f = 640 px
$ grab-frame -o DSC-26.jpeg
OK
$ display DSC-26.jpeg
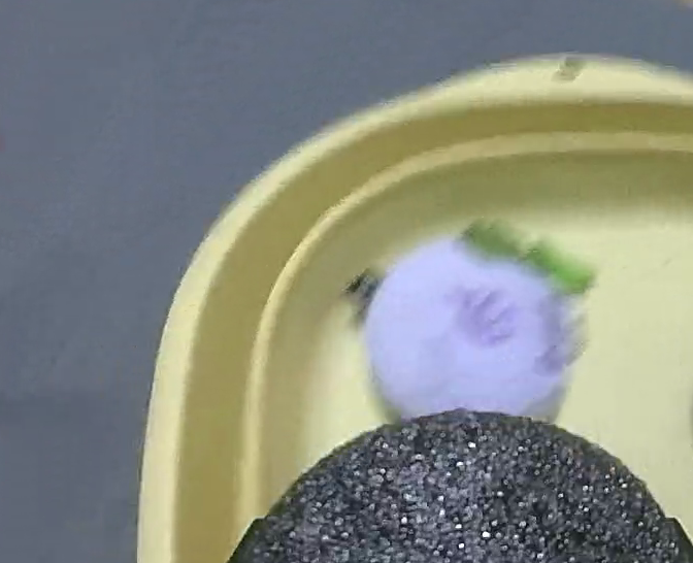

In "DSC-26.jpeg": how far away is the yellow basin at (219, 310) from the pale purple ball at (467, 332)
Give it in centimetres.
It comes to 7.0 cm.
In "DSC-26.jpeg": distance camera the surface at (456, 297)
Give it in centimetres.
Its depth is about 18.4 cm.
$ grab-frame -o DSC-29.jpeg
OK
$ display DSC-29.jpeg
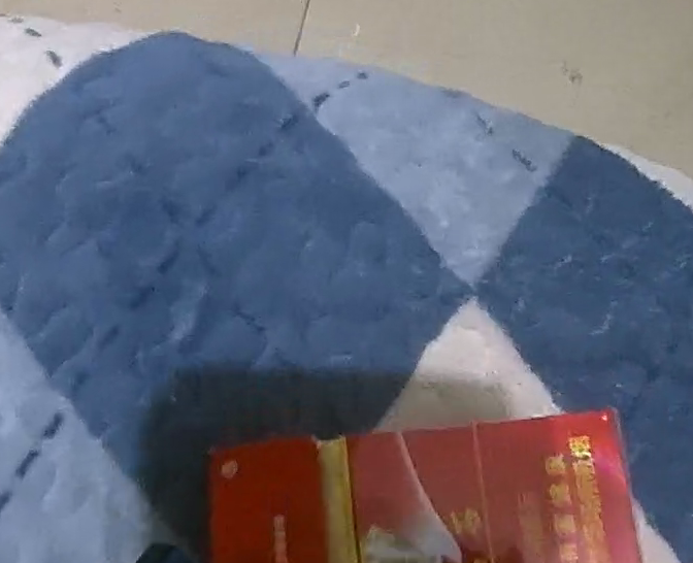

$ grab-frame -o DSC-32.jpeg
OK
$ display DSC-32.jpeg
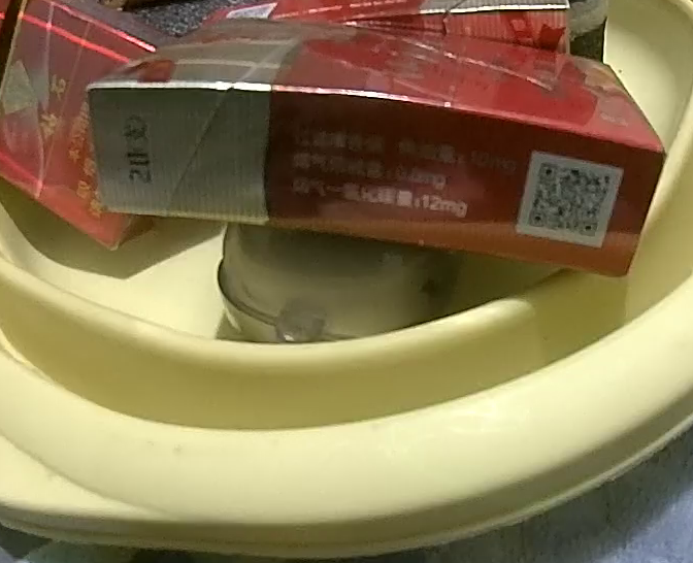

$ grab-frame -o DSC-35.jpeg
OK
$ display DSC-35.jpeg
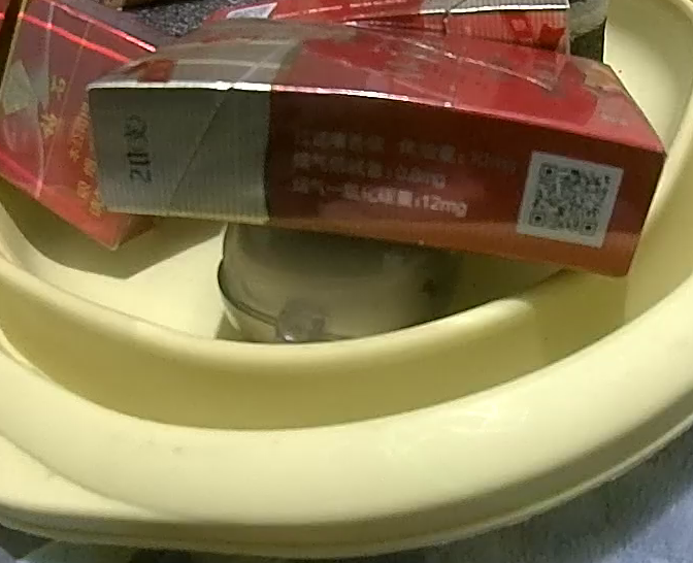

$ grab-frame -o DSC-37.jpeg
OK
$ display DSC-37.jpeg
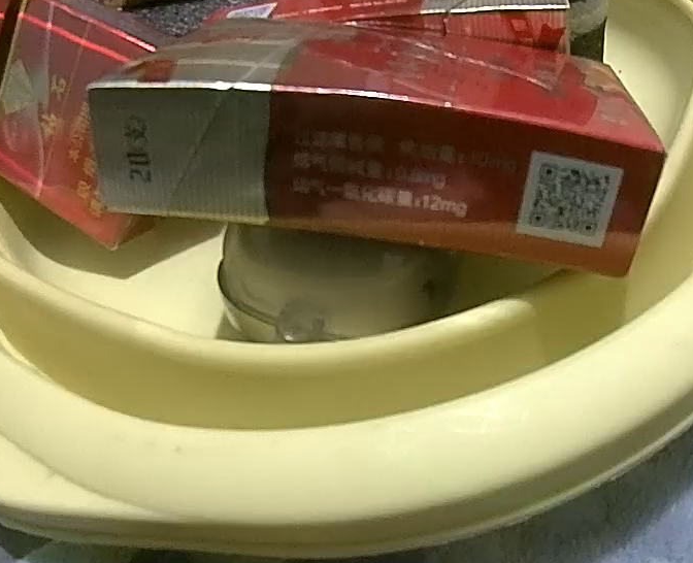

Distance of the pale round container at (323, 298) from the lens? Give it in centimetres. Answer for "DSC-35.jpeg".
Roughly 10.3 cm.
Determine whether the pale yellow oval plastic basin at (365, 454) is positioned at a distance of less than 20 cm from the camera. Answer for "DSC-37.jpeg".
yes
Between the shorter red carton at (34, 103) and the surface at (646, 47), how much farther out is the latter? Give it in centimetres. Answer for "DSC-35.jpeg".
Close to 2.5 cm.
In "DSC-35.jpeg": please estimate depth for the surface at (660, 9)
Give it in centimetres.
About 17.6 cm from the camera.
